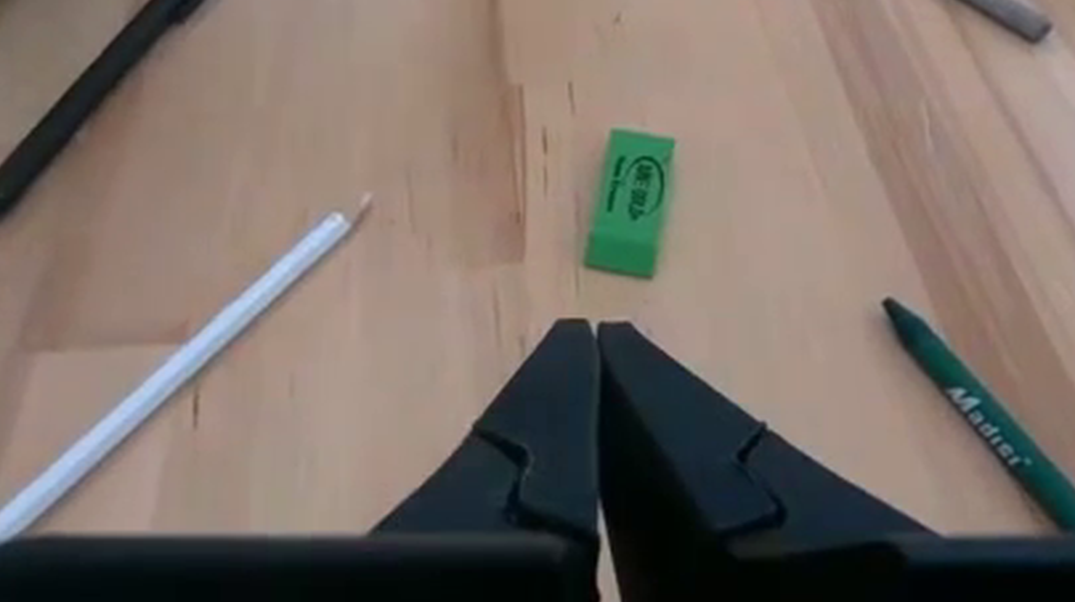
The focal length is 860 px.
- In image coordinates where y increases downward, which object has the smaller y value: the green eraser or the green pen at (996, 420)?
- the green eraser
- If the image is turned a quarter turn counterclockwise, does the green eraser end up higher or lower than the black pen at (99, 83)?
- higher
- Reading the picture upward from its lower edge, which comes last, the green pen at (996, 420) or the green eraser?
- the green eraser
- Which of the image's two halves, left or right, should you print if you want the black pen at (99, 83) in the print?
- left
